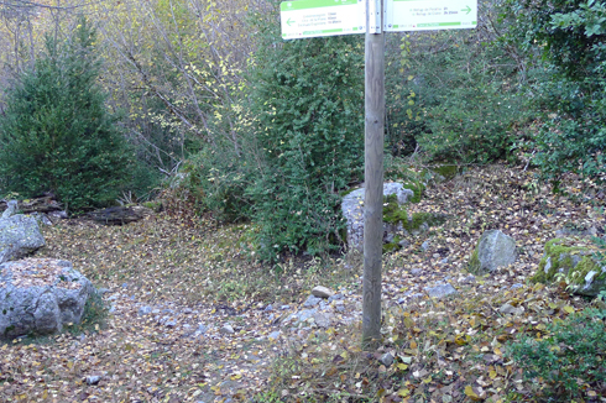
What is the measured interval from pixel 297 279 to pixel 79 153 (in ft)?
20.9

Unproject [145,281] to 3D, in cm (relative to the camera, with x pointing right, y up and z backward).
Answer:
(-250, -126, -824)

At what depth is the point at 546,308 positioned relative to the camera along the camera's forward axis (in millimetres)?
3979

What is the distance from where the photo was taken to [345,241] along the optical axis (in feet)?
23.7

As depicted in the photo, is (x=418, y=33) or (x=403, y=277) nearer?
(x=403, y=277)

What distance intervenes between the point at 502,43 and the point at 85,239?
8.88 metres

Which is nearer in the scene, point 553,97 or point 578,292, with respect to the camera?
point 553,97

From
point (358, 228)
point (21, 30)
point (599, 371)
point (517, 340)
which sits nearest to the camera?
point (599, 371)

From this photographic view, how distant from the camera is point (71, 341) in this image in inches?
220

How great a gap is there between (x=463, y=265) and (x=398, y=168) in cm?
251

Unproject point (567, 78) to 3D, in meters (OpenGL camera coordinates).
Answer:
(1.47, 0.69, -3.00)

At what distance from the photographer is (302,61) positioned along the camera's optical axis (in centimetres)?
700

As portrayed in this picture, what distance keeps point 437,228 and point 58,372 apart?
475 cm

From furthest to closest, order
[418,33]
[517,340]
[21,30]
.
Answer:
[21,30], [418,33], [517,340]

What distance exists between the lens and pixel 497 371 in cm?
344

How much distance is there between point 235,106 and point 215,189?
2.13 m

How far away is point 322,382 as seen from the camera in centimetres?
389

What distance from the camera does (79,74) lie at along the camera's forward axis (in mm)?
11351

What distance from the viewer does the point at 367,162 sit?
12.3ft

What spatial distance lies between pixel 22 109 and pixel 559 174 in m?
10.9

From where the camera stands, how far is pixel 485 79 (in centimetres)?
882

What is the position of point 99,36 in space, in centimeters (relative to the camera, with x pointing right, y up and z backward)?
(-566, 459, -1428)

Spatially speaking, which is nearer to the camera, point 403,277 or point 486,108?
point 403,277
